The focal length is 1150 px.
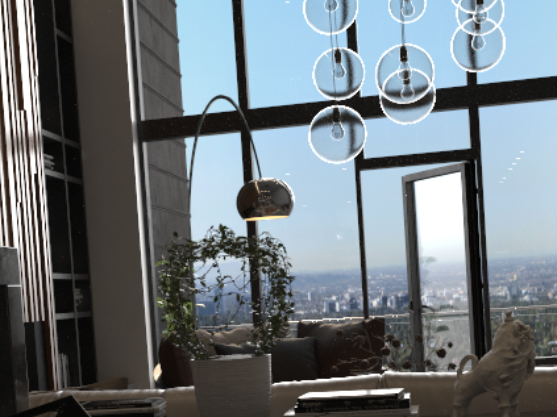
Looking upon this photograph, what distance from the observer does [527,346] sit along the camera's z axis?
2.99 m

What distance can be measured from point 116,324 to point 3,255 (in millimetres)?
7614

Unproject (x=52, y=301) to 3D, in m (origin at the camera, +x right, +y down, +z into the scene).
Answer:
(-1.49, 0.61, 7.51)

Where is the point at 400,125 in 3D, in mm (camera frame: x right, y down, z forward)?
(916, -612, 9058)

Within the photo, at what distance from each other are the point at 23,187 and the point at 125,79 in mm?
2149

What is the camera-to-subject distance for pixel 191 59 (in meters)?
9.31

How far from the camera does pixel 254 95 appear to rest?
922 cm

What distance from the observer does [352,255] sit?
9.04m

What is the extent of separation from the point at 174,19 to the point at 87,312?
243 cm

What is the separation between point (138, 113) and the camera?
363 inches

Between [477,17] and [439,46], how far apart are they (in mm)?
4234

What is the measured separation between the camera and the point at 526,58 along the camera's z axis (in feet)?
29.4

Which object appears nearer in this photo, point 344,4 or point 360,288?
point 344,4

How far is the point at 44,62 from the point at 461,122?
10.4ft

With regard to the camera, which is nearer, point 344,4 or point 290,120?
point 344,4

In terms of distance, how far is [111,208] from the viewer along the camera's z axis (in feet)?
29.6

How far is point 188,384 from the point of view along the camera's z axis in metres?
6.55

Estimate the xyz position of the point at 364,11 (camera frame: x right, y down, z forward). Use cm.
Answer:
(63, -148, 916)

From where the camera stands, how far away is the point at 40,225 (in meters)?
7.46

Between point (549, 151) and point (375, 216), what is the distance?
1754 cm
